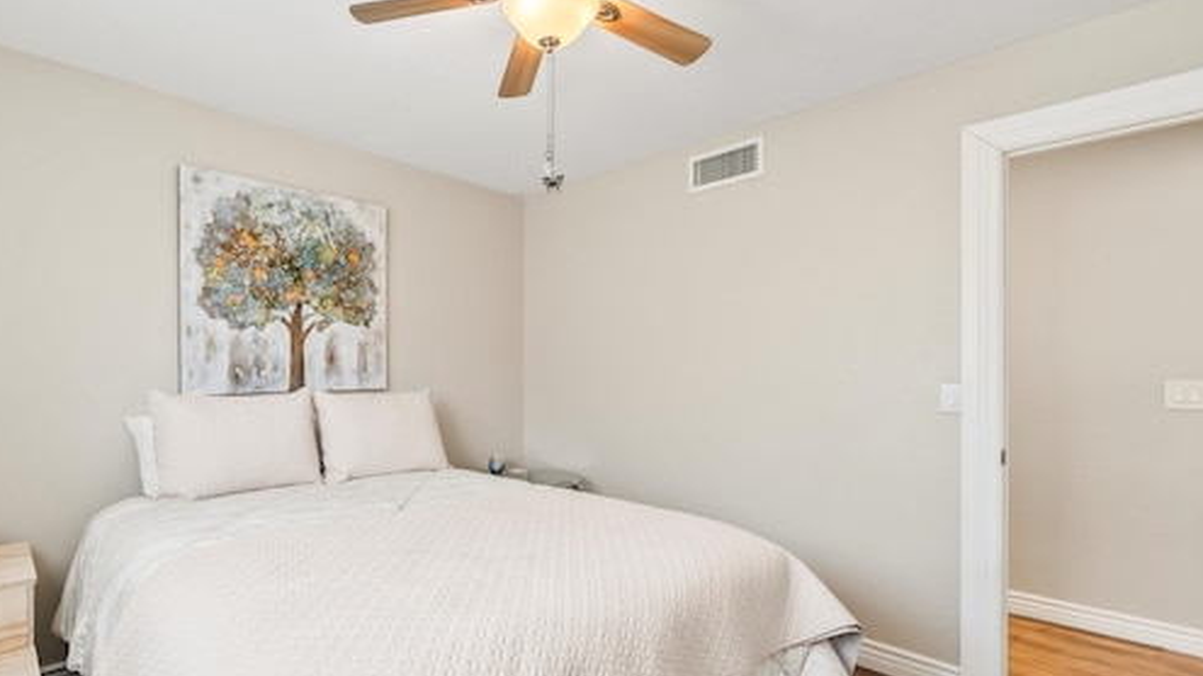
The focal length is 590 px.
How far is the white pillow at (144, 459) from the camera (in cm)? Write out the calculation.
Edge pixels: (135, 415), (157, 498)
Physical size ≈ 33.5 cm
Size in pixels = sqrt((157 - 135)^2 + (498 - 415)^2) = 86 px
Depth = focal length * physical size / size in pixels = 590 * 33.5 / 86 = 229.8 cm
